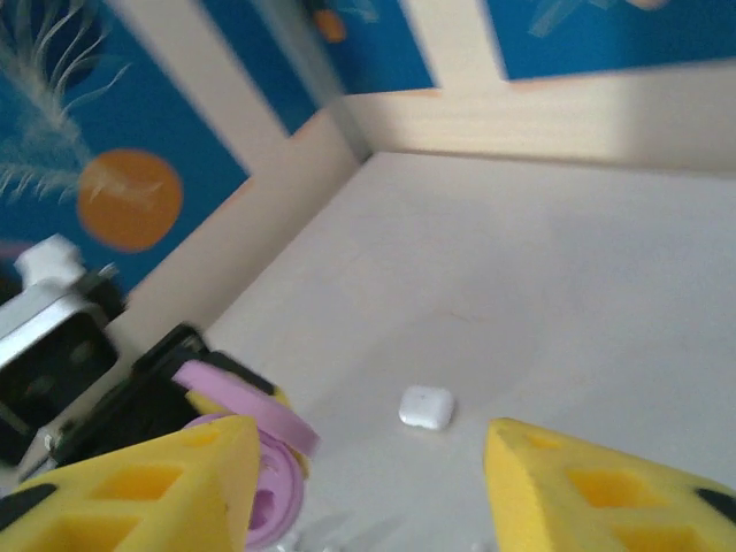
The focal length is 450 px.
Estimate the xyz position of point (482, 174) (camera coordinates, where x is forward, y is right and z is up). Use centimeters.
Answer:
(73.1, 19.2, 16.2)

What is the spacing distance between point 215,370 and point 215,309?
2.451 feet

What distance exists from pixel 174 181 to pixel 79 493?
2.580 feet

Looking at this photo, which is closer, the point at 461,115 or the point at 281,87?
the point at 461,115

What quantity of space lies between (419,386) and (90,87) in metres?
0.637

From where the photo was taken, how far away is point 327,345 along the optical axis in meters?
0.639

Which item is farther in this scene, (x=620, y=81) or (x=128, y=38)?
(x=128, y=38)

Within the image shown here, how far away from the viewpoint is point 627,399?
1.332ft

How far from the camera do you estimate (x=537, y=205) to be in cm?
62.5

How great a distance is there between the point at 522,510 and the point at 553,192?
24.52 inches

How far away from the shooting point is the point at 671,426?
37.6 centimetres

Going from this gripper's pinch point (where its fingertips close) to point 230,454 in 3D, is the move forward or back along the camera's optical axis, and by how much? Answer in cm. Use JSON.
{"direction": "back", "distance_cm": 1.7}

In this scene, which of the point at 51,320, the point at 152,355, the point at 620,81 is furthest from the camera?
the point at 620,81

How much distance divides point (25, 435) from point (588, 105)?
0.650 meters

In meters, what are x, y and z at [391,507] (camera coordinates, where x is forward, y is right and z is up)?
(0.443, 0.027, -0.231)

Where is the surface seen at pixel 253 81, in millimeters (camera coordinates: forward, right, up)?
(815, -201, 351)

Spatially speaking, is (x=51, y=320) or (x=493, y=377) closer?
(x=51, y=320)

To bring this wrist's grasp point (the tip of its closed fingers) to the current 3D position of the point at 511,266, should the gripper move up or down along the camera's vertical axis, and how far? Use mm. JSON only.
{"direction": "up", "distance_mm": 44}

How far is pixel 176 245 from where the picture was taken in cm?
79.7

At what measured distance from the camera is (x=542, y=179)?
0.654 metres

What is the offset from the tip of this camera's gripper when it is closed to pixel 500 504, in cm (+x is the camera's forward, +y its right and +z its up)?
(-0.9, 2.4, -0.9)

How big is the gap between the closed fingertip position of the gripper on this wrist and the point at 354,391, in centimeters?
48.2

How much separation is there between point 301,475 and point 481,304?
1.394 feet

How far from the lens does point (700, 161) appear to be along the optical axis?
0.541 metres

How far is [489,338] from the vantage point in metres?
0.519

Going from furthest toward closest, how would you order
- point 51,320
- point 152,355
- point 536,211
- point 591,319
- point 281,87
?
point 281,87 → point 536,211 → point 591,319 → point 152,355 → point 51,320

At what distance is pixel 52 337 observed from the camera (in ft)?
0.505
